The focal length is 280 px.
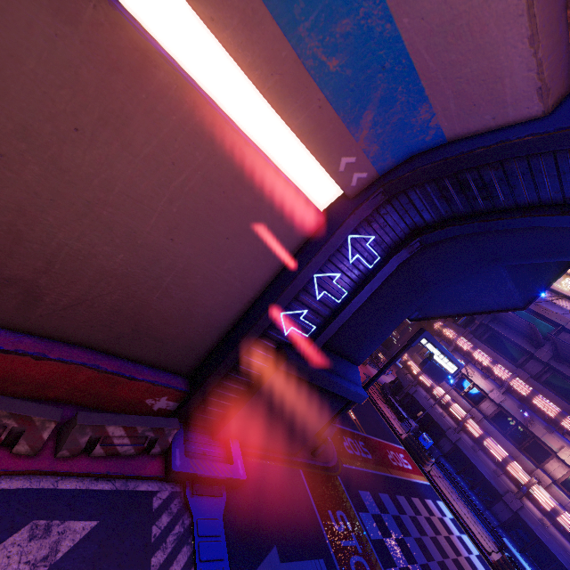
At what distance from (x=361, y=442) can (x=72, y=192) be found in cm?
1855

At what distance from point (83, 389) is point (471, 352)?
2783 cm

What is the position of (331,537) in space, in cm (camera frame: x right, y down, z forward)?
(159, 858, 969)

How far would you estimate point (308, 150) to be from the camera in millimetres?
6406

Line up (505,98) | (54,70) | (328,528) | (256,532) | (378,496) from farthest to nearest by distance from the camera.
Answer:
(378,496) → (328,528) → (256,532) → (505,98) → (54,70)

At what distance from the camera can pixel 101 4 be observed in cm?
418

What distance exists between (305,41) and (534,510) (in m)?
28.3

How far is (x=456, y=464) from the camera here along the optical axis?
75.8 ft

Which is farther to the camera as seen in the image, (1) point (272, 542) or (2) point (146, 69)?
(1) point (272, 542)

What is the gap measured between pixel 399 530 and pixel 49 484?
1397 centimetres

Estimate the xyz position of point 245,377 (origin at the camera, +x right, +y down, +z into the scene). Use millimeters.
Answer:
(-1232, 2865, 8859)

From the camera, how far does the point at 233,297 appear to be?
800 centimetres

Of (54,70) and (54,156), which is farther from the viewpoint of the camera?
(54,156)

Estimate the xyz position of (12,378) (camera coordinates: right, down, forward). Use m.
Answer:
(-5.83, 2.00, 6.11)

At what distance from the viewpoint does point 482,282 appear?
448 inches

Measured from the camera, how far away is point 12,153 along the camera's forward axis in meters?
4.66

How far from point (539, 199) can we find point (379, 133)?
3630 millimetres

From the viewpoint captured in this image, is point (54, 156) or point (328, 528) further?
point (328, 528)

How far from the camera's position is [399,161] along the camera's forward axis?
6.69 m

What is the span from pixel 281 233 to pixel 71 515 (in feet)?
24.3

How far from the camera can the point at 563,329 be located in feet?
73.3

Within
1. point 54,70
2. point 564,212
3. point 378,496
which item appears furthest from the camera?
point 378,496

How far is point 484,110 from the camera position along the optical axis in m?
5.08
